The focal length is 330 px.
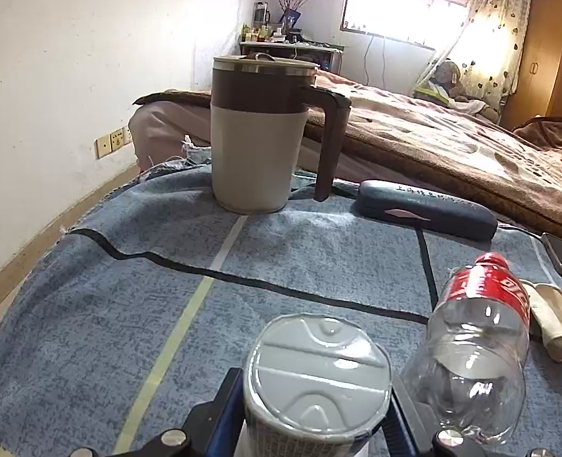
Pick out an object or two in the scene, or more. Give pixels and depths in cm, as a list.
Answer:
- white foil-lidded cup (315, 397): 8.3 cm

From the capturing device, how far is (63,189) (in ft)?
3.510

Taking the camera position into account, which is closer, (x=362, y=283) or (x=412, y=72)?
(x=362, y=283)

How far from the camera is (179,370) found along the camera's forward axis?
0.148 m

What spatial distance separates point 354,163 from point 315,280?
0.435m

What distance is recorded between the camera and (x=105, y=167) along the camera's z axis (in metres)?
1.286

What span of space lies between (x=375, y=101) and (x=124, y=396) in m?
1.243

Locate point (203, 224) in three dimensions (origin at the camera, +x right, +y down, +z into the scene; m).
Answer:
(-0.061, -0.004, 0.256)

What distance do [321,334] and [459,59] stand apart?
2.832 meters

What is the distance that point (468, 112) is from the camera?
2023mm

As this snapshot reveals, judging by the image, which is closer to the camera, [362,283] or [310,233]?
[362,283]

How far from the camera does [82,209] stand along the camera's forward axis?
119.2 cm

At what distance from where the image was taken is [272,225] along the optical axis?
0.263 metres

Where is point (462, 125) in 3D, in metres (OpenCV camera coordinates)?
(0.830, -0.528, 1.319)

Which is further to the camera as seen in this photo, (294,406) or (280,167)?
(280,167)

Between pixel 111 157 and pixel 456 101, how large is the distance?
230.1cm

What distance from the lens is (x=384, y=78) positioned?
2427mm

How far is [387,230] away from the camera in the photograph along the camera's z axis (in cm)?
27.6
